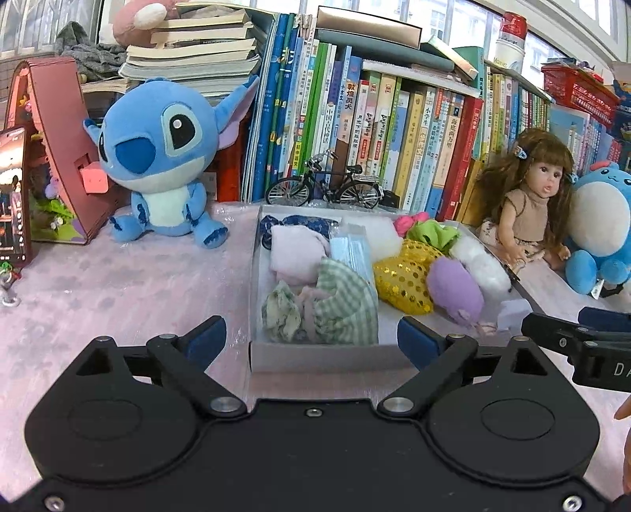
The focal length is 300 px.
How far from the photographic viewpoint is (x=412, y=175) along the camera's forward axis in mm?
483

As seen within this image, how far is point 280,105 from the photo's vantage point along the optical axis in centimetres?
37.9

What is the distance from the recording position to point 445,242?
0.318 m

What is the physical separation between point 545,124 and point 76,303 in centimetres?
81.6

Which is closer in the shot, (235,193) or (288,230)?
(288,230)

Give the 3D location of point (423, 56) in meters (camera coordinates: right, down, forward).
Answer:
(0.169, -0.297, 0.360)

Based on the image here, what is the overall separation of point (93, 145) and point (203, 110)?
7.70 inches

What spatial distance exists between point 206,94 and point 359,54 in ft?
0.757

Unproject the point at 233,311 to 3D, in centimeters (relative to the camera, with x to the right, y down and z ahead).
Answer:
(-7.1, 5.6, 24.9)

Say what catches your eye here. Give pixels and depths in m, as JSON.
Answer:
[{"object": "Stitch toy", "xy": [161, 158], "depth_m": 0.253}, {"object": "model bike", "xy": [323, 189], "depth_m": 0.452}, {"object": "mask pack", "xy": [351, 254], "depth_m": 0.265}, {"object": "box", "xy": [327, 357], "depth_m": 0.190}, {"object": "floral cloth", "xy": [281, 311], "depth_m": 0.210}, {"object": "checked cloth", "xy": [347, 303], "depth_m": 0.199}]

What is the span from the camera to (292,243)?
0.274m

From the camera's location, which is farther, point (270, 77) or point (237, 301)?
point (270, 77)

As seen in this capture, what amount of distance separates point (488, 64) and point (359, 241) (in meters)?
0.451

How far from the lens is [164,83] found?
0.247 m

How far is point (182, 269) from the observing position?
286 millimetres

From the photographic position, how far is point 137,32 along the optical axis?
292 millimetres

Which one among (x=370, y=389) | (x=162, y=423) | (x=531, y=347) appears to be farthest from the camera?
(x=370, y=389)

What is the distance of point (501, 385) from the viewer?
0.185 ft
